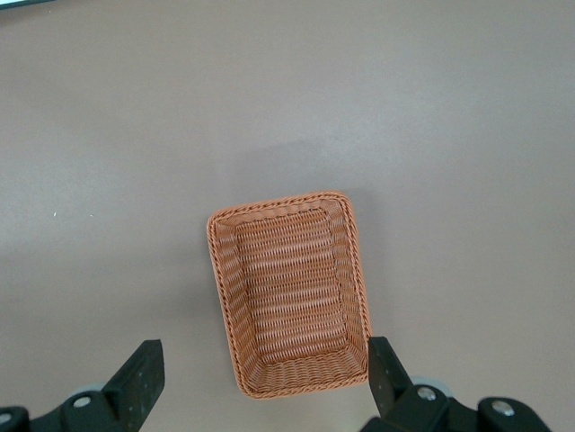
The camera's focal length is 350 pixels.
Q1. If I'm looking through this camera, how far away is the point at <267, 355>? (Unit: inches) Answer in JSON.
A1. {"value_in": 25.7}

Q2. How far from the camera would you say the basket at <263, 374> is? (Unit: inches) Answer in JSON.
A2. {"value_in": 24.9}

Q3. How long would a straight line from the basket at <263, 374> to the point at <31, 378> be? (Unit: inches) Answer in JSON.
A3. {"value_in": 18.2}

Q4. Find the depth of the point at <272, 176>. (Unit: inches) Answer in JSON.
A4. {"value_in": 24.4}

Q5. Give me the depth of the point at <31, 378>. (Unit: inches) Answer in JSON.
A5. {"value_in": 26.7}

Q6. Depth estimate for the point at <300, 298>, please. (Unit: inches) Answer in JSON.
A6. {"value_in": 25.2}

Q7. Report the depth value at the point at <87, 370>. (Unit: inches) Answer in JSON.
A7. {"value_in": 26.5}

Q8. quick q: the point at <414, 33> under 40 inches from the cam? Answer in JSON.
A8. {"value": true}

